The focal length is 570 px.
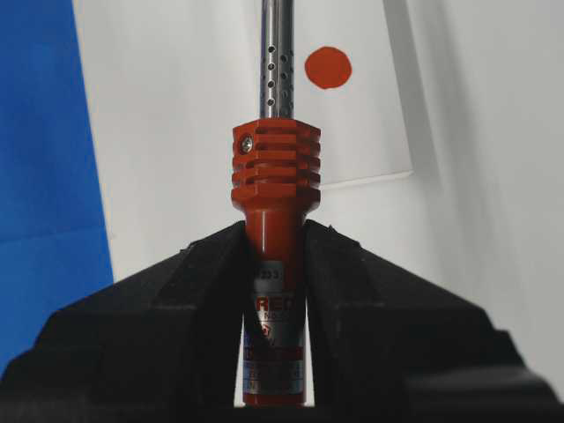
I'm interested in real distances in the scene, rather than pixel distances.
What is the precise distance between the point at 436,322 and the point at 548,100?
0.213m

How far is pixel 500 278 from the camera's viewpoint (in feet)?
0.814

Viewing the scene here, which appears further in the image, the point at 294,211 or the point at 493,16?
the point at 493,16

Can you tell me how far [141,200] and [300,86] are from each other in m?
0.090

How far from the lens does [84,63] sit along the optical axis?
276mm

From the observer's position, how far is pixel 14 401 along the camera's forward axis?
0.065 meters

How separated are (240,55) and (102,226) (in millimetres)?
104

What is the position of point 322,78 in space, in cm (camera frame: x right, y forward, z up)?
(1.9, 24.5, 6.0)

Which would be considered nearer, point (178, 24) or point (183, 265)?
point (183, 265)

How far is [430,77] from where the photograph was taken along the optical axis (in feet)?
0.850

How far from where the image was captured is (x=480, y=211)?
0.251 meters

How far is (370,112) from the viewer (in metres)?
0.243

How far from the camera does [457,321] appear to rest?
0.078 meters

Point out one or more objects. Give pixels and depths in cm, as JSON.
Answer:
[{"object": "soldering iron", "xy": [276, 176], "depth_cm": 14.6}]

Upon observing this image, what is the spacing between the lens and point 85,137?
0.911ft

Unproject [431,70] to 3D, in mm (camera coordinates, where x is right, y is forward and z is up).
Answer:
(69, 260, 67)

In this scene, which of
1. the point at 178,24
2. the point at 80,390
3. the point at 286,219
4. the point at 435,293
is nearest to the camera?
the point at 80,390

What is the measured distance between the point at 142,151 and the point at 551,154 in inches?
7.25
